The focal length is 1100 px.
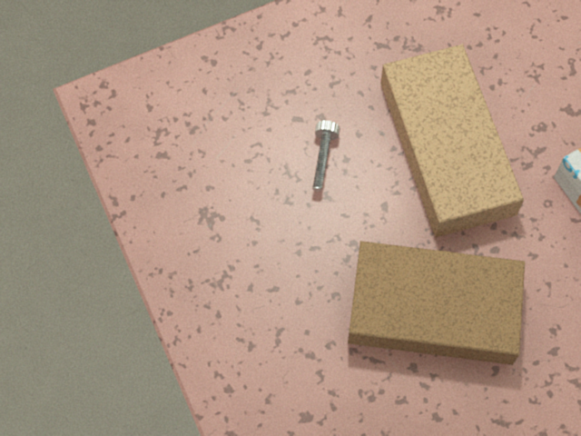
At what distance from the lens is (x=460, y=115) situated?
62.6cm

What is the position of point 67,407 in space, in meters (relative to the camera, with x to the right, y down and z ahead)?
(-0.277, 0.235, 1.372)

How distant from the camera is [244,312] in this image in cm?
60.9

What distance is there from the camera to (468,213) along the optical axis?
0.604 metres

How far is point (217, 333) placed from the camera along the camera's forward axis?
0.604 metres

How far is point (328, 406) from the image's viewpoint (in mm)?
588

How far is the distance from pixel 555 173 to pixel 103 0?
109.3 cm

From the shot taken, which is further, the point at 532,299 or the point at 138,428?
the point at 138,428

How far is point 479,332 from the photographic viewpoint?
1.902 ft

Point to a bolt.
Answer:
(325,135)

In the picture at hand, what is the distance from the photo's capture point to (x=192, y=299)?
61.2cm

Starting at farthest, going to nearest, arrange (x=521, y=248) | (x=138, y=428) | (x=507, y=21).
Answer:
(x=138, y=428)
(x=507, y=21)
(x=521, y=248)

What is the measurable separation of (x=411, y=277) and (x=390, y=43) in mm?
160

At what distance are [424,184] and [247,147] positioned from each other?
0.107m

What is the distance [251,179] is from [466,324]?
0.496 ft

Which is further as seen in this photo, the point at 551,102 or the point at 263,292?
the point at 551,102

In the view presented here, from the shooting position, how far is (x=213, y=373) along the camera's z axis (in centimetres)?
59.6

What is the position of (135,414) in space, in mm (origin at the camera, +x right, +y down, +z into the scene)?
(-192, 243, 1367)
